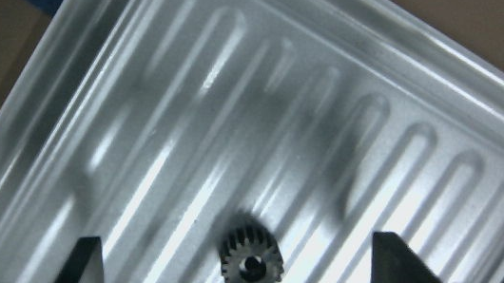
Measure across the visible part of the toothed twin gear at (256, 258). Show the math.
Actual size ≈ 2.1 cm
Edge pixels: (221, 272), (278, 251)
Size in pixels = sqrt((278 - 221)^2 + (272 - 251)^2) = 61 px
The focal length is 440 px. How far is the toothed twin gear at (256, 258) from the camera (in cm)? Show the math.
Distance from the camera = focal length * actual size / size in pixels = 440 * 2.1 / 61 = 15.1 cm
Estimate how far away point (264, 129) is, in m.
0.157
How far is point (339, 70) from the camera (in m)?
0.156
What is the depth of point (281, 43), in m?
0.155
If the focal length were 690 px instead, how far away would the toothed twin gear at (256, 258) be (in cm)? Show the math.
Distance from the camera = focal length * actual size / size in pixels = 690 * 2.1 / 61 = 23.8 cm
